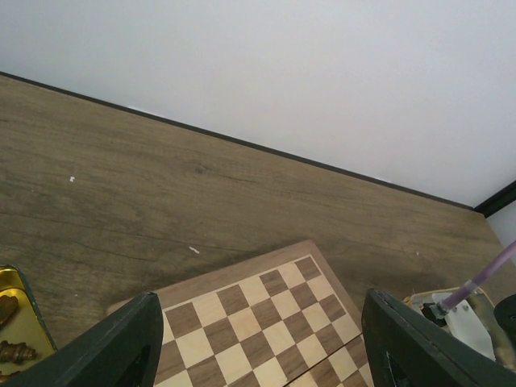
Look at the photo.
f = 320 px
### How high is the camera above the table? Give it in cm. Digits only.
36.1

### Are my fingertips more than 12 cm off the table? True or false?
True.

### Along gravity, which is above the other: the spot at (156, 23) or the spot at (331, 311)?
spot at (156, 23)

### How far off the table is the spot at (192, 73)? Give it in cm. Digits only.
8.6

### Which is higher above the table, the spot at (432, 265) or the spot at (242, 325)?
spot at (242, 325)

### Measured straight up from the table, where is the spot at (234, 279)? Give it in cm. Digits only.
2.4

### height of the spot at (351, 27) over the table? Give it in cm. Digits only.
24.5

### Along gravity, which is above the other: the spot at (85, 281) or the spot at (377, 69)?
spot at (377, 69)

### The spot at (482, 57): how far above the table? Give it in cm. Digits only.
28.8

